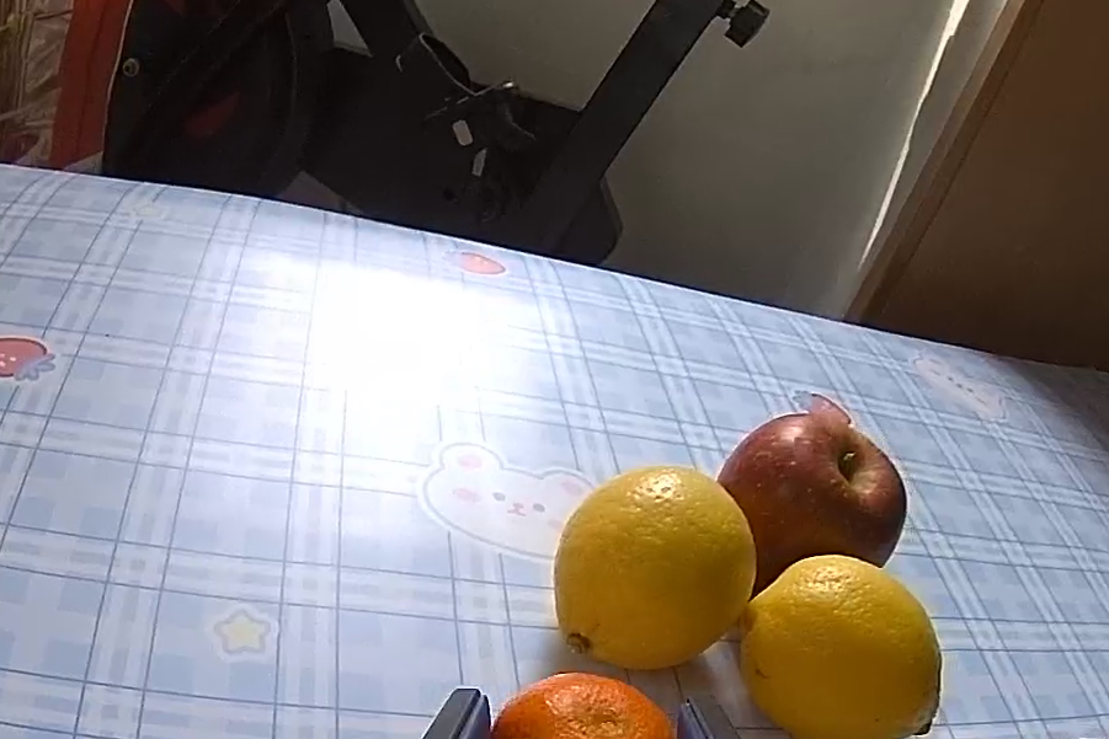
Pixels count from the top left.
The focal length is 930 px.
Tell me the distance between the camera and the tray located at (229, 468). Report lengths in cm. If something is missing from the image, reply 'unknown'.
unknown
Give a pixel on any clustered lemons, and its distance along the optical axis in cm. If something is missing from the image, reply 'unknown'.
(654, 567), 24.6 centimetres
